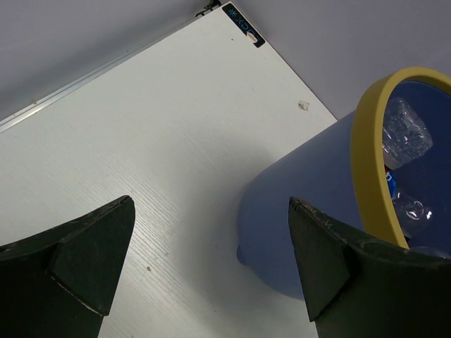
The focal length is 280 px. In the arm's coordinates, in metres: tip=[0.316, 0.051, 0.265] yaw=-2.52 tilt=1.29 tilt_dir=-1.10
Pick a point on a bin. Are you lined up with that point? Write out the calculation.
Bin: pixel (335, 172)
Going straight down, the gripper lands at: (128, 247)
Gap right in the image ≈ 0.123 m
Gap up in the image ≈ 0.045 m
Image right, in the arm's axes = (cos(yaw), sin(yaw)) = (cos(-2.52), sin(-2.52)) = (-0.813, -0.582)
Image up, in the arm's axes = (-sin(yaw), cos(yaw)) = (0.582, -0.813)
Move = gap right × image right + gap up × image up = 0.123 × (-0.813, -0.582) + 0.045 × (0.582, -0.813) = (-0.074, -0.108) m
Target = tip + move = (0.316, 0.051) + (-0.074, -0.108) = (0.242, -0.057) m
Distance to move = √((-0.074)² + (-0.108)²) = 0.131 m
Lined up (within 0.02 m)? 0.131 ≥ 0.02, so no
